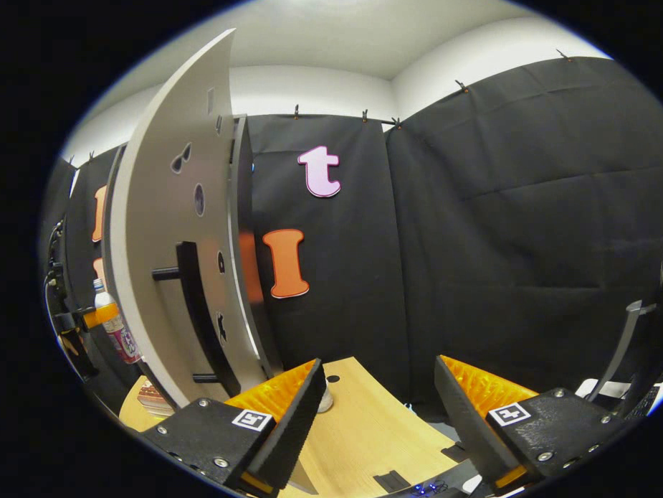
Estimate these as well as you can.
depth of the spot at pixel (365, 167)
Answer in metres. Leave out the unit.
1.183
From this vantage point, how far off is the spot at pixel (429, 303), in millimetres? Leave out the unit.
1067
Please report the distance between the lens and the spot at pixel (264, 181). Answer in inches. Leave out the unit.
40.3
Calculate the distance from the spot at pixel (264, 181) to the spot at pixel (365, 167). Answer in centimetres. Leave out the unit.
54.6
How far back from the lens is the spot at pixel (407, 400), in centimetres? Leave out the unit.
115.9
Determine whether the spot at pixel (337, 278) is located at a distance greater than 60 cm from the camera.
Yep.
